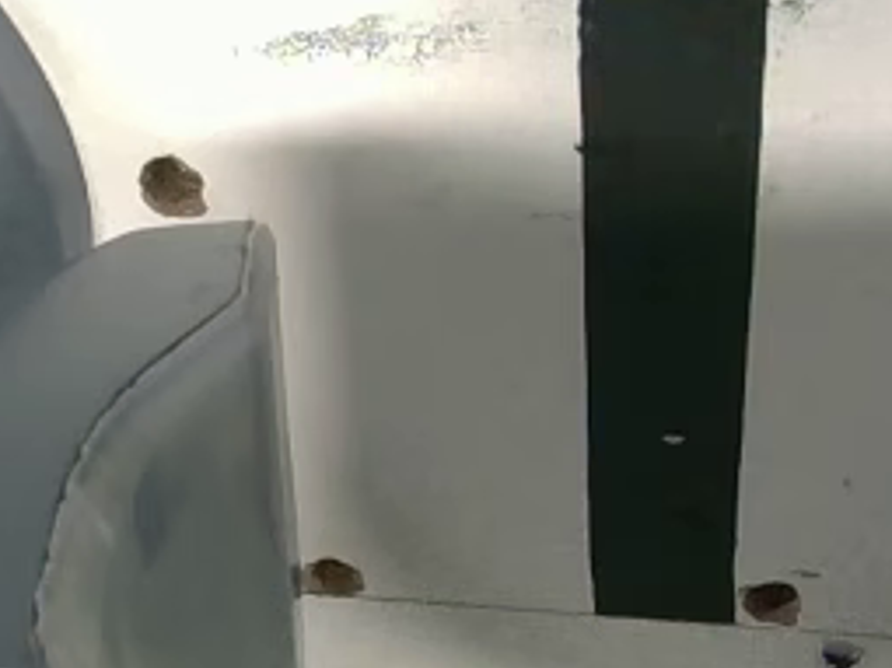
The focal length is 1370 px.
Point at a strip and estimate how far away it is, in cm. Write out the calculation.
Position in the image: (673, 43)
Edge pixels: (578, 71), (764, 71)
Size in the image = 764 - 578 = 186 px
Real size ≈ 2.0 cm
Distance from the camera = focal length · real size / size in the image = 1370 · 2.0 / 186 = 14.7 cm
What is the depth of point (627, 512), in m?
0.192
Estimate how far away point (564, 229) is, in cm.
16.8
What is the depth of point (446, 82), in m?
0.161
